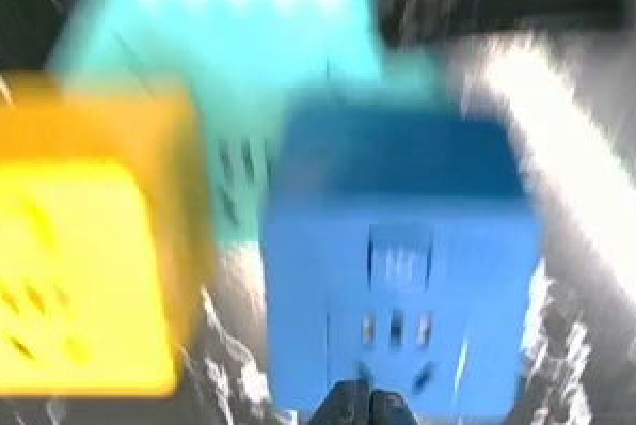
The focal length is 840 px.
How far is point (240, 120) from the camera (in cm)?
22.7
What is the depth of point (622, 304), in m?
0.28
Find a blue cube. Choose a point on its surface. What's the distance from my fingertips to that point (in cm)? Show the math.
Where the fingertips would meet: at (370, 408), depth ≈ 14.9 cm
Blue cube: at (400, 244), depth ≈ 17.4 cm
Forward = object depth - fingertip depth = 17.4 - 14.9 = 2.5 cm
Right of the fingertips ≈ 0.6 cm
Down from the fingertips ≈ -3.1 cm
Distance = sqrt(forward^2 + right^2 + down^2) = sqrt(2.5^2 + 0.6^2 + (-3.1)^2) = 4.0 cm
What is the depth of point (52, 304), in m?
0.19
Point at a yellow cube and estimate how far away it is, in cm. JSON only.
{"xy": [48, 233], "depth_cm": 18.3}
